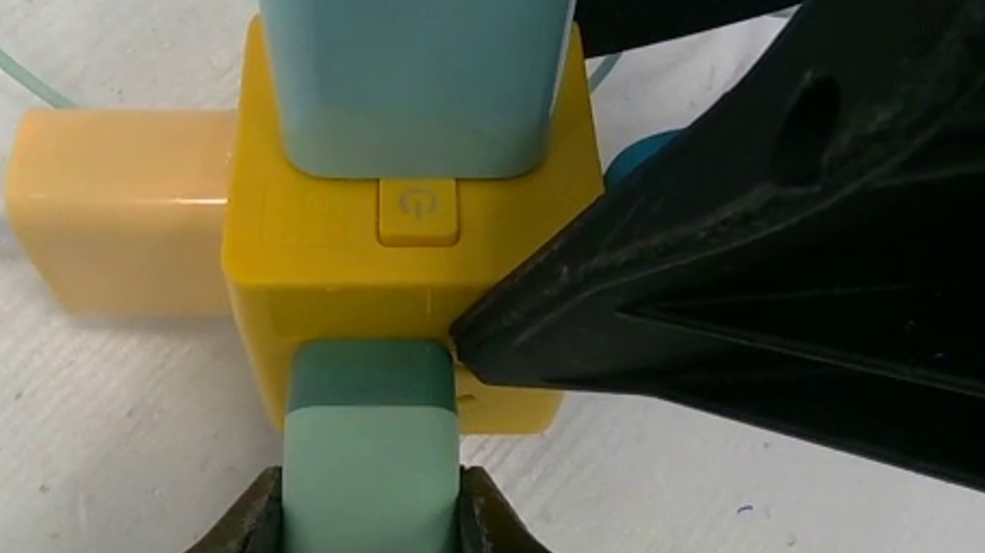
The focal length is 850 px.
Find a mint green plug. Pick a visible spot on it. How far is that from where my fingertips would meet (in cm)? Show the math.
Where the fingertips would meet: pixel (381, 480), depth ≈ 14.8 cm
Mint green plug: pixel (374, 404), depth ≈ 12.7 cm
Forward = object depth - fingertip depth = 12.7 - 14.8 = -2.1 cm
Right of the fingertips ≈ 0.0 cm
Down from the fingertips ≈ -1.5 cm
Distance = √(forward² + right² + down²) = √((-2.1)² + 0.0² + (-1.5)²) = 2.6 cm
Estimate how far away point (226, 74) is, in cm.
20.2
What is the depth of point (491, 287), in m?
0.125
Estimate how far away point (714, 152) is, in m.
0.079
